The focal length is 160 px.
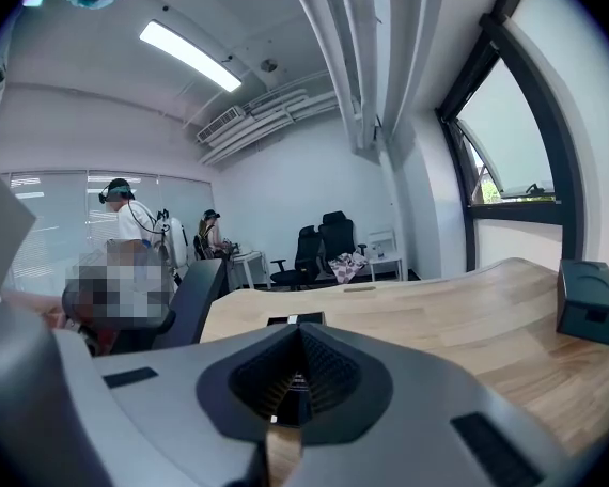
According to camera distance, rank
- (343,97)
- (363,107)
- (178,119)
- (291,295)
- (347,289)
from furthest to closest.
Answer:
(178,119)
(363,107)
(343,97)
(291,295)
(347,289)

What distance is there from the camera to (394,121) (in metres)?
1.445

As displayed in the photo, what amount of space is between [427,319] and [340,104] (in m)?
1.655

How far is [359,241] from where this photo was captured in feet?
7.814

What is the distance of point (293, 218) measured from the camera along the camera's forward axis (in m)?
2.675

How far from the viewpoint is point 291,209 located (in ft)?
8.752

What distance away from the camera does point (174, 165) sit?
2.210 meters

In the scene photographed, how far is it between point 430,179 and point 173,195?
3.413 m

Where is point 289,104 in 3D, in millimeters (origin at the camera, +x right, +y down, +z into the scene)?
(-216, -2070, 1962)

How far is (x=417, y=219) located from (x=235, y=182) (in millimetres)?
3113

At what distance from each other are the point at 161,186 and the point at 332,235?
2.850m

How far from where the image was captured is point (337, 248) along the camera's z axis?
231.5 centimetres

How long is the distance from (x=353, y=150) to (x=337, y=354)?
8.652 feet

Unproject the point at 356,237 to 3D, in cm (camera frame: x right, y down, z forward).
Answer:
(78.5, -9.0, 239.1)

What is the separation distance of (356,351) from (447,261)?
5.124 ft

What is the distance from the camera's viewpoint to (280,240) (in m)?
2.806

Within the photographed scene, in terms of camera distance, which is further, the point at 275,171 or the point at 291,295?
the point at 275,171

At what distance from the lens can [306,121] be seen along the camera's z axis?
7.897ft

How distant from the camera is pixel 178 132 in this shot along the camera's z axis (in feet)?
7.252

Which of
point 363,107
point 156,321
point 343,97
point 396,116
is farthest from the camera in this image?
point 396,116

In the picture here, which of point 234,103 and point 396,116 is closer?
point 396,116

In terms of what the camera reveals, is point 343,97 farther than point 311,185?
No

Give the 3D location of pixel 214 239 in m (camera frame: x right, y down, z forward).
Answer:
(-1.367, -0.059, 2.255)
